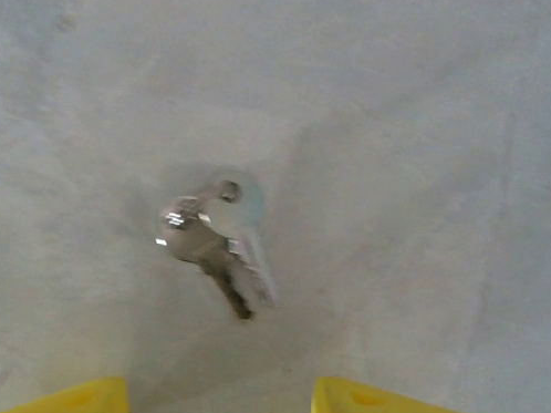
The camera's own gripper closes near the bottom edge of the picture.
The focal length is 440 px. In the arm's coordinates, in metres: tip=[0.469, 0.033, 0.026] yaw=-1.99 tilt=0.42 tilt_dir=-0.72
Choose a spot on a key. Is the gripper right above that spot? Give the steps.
Key: pixel (211, 246)
Going straight down, the gripper lands at: (216, 391)
Offset right in the image ≈ -0.001 m
Offset up in the image ≈ 0.032 m
Image right, in the arm's axes = (cos(yaw), sin(yaw)) = (cos(-1.99), sin(-1.99)) = (-0.407, -0.913)
Image up, in the arm's axes = (-sin(yaw), cos(yaw)) = (0.913, -0.407)
Move = offset right × image right + offset up × image up = -0.001 × (-0.407, -0.913) + 0.032 × (0.913, -0.407) = (0.030, -0.012) m
Target = tip + move = (0.469, 0.033) + (0.030, -0.012) = (0.499, 0.021) m
Distance to move = √(0.030² + (-0.012)²) = 0.032 m
Lined up (within 0.02 m)? 0.032 ≥ 0.02, so no
